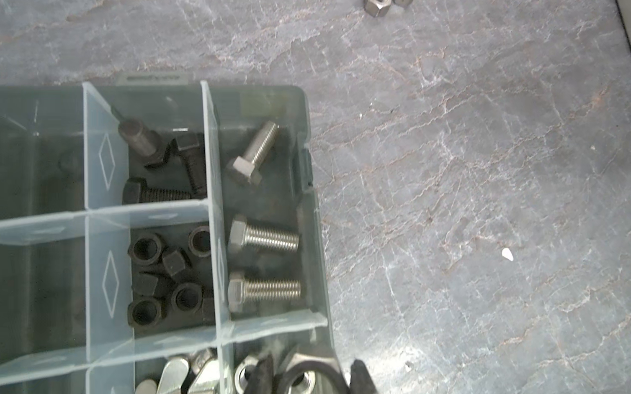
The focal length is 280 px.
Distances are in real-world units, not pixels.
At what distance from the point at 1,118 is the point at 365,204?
0.830 ft

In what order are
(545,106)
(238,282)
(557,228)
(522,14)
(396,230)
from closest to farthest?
(238,282), (396,230), (557,228), (545,106), (522,14)

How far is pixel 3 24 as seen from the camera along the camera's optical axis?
0.22m

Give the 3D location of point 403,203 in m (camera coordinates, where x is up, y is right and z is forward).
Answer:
(-0.006, 0.078, 0.250)

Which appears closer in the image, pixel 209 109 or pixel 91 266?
pixel 91 266

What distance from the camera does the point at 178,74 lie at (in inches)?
9.14

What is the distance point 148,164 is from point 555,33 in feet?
1.46

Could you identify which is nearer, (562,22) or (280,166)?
(280,166)

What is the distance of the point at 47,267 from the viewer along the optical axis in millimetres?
185

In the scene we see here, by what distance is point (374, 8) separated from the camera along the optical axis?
11.03 inches

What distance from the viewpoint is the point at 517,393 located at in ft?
0.77

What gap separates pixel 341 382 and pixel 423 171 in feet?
0.70

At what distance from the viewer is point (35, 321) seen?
0.581 feet

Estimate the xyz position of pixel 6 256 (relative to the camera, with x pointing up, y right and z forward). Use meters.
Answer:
(-0.034, -0.191, 0.170)

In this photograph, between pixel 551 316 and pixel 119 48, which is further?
pixel 551 316

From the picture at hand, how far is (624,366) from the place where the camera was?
0.26 metres

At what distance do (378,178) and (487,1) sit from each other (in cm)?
24.1

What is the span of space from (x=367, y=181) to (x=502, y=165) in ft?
0.47

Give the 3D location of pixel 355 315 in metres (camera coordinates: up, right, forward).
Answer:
(-0.089, 0.032, 0.221)

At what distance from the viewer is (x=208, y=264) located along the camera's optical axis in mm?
203

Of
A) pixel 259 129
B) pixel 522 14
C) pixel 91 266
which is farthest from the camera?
pixel 522 14

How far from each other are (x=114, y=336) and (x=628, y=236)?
0.47 meters

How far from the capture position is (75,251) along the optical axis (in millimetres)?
190
